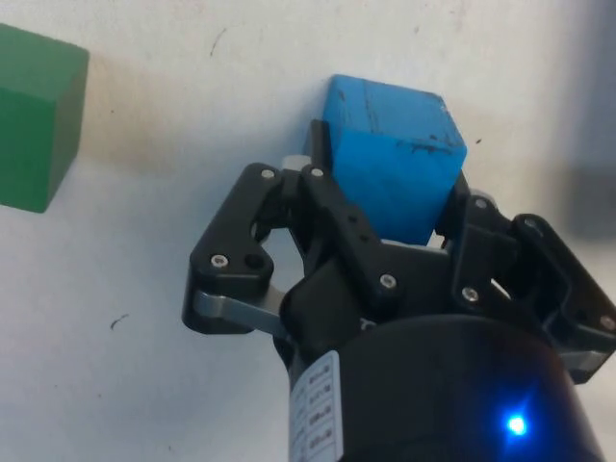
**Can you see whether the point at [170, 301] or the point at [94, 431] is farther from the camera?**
the point at [94, 431]

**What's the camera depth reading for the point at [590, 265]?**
about 32.2 centimetres

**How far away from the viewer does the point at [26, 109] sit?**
about 19.9 centimetres

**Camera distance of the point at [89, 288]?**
about 31.6 centimetres

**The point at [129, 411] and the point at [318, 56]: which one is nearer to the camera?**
the point at [318, 56]

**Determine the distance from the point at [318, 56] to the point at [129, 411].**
about 26.2 centimetres

